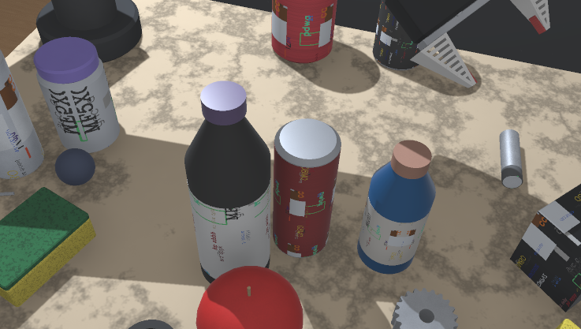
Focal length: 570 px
What's the depth to pixel x=240, y=234 in cm? A rough figure will do.

44

In this picture, how far from the camera is the bottle at x=229, y=184 in cm? A rough figure will do.

40

I wonder if pixel x=77, y=106 is further away from the camera than the gear at x=429, y=313.

Yes.

Pixel x=480, y=140 and the sponge at x=30, y=245: which is further from the camera?

pixel x=480, y=140

